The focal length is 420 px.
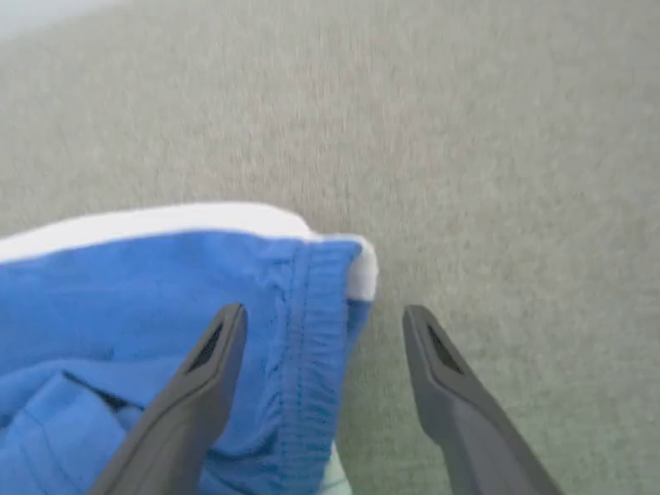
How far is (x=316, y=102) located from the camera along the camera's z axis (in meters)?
0.184

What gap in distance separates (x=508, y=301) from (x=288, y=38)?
0.165 metres

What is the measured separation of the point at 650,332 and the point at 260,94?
17.3 cm

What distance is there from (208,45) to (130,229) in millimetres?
117

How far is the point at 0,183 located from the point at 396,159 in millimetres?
189

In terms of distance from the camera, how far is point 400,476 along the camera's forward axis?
109 mm

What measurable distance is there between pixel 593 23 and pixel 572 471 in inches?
6.99

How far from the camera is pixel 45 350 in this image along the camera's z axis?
0.144m

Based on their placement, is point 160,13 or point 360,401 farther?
point 160,13

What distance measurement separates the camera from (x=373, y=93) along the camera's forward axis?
7.08 inches

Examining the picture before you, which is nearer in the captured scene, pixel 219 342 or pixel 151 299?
pixel 219 342

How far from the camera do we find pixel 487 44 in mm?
184

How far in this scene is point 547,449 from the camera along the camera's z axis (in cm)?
10.6

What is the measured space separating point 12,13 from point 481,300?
52.6 cm

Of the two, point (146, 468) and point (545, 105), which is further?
point (545, 105)

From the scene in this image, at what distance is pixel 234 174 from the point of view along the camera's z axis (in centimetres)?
17.1

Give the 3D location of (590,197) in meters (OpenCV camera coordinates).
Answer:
(0.086, -0.017, 0.139)

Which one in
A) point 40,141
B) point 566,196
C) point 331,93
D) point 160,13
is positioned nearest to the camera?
point 566,196

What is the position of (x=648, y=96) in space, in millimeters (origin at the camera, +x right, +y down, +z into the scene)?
(117, -56, 156)

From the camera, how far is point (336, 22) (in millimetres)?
212

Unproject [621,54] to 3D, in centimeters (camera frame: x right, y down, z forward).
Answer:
(11.5, -7.6, 16.9)

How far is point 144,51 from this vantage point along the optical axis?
0.774ft

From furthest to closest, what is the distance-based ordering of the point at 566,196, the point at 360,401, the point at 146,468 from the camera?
the point at 566,196, the point at 360,401, the point at 146,468
